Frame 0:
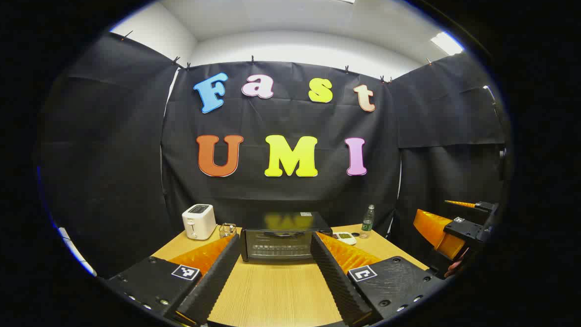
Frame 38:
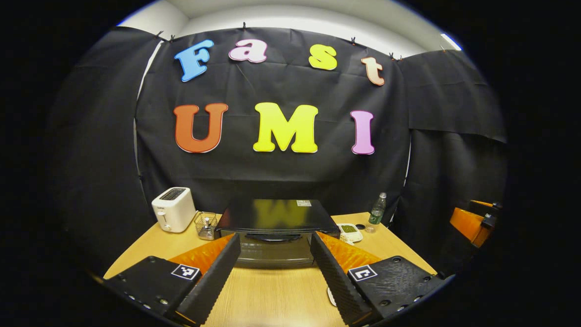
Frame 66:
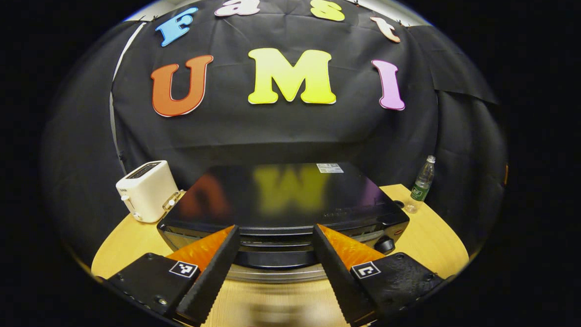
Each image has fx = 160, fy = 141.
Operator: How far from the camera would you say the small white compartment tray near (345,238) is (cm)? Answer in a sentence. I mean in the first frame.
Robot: The range from the camera to the small white compartment tray near (345,238) is 71.2 centimeters.
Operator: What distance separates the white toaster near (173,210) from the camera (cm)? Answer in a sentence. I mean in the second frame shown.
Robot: The white toaster near (173,210) appears at a camera distance of 44.9 centimeters.
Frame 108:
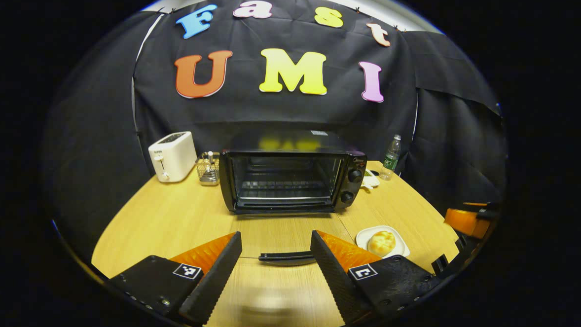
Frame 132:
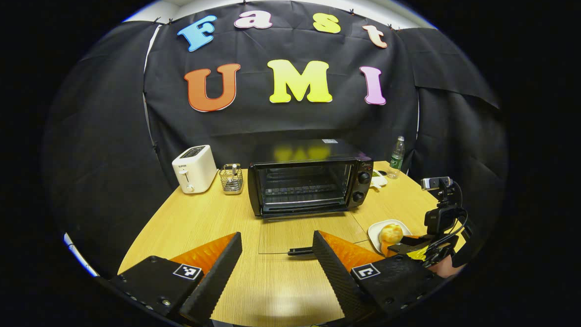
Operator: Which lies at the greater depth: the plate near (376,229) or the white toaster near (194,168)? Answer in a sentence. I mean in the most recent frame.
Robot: Checking the plate near (376,229) against the white toaster near (194,168), the farther from the camera turns out to be the white toaster.
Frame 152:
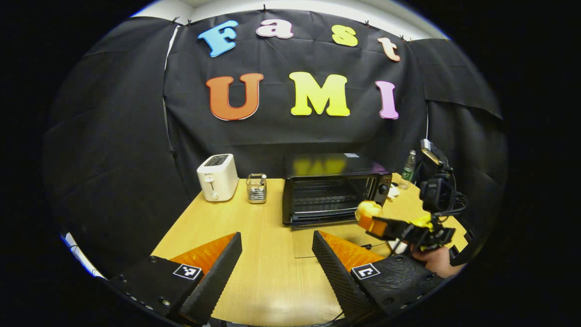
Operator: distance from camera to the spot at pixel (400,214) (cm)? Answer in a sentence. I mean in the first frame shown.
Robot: The camera depth at the spot at pixel (400,214) is 96.2 centimeters.
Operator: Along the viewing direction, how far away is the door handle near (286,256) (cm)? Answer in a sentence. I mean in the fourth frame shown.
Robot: Seen from the camera, the door handle near (286,256) lies at a depth of 24.0 centimeters.
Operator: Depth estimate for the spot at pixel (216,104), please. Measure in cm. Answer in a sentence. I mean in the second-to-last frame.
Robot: Looking through the camera, the spot at pixel (216,104) is about 71.3 centimeters away.
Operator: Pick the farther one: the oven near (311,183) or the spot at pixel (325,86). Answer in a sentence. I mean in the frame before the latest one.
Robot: Checking the oven near (311,183) against the spot at pixel (325,86), the farther from the camera turns out to be the spot at pixel (325,86).
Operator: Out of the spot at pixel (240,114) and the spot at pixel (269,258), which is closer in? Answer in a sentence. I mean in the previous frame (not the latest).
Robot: Between the spot at pixel (240,114) and the spot at pixel (269,258), the one more in the foreground is the spot at pixel (269,258).
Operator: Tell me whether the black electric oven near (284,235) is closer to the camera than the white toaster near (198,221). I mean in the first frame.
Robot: yes
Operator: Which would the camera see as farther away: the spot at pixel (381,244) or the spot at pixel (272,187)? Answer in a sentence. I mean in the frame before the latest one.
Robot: Measured from the camera, the farther of the spot at pixel (381,244) and the spot at pixel (272,187) is the spot at pixel (272,187).
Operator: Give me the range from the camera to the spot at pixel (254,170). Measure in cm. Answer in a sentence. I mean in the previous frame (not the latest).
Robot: Measured from the camera, the spot at pixel (254,170) is 37.5 centimeters away.
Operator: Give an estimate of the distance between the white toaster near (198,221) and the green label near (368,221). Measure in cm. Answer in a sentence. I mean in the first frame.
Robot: The actual distance between the white toaster near (198,221) and the green label near (368,221) is close to 84.3 centimeters.
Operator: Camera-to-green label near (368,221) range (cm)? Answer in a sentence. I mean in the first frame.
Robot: The green label near (368,221) appears at a camera distance of 70.1 centimeters.
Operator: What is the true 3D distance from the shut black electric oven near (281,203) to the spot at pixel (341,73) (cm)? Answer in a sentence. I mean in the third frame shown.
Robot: The estimated distance from the spot at pixel (341,73) to the shut black electric oven near (281,203) is 64.6 centimeters.
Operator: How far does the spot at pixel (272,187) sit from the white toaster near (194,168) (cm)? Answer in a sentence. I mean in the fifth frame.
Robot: The straight-line distance between the white toaster near (194,168) and the spot at pixel (272,187) is 30.3 centimeters.
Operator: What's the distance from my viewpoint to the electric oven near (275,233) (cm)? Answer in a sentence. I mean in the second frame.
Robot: The camera is separated from the electric oven near (275,233) by 34.9 centimeters.
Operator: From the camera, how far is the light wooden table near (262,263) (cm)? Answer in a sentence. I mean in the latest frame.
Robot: The z-distance from the camera to the light wooden table near (262,263) is 32.2 centimeters.
